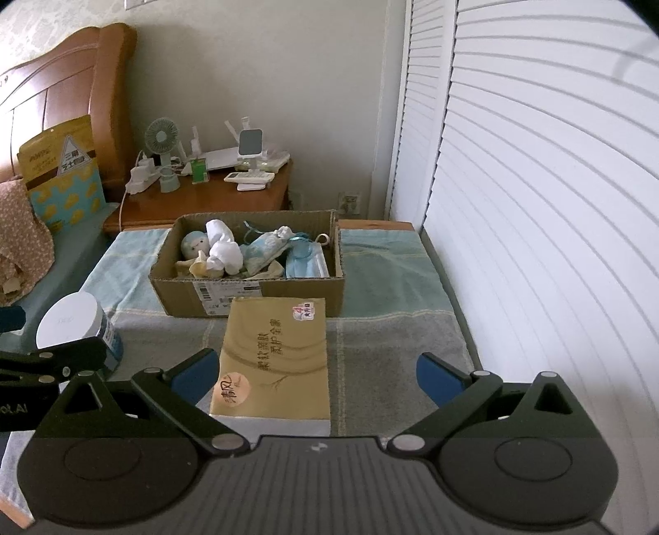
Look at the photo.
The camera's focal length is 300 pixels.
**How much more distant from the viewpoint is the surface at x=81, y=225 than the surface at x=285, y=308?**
39.4 centimeters

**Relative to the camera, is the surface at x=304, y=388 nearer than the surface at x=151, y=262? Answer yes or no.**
yes

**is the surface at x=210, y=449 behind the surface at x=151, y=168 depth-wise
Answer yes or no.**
no

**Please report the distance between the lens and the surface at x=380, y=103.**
82.4 centimeters

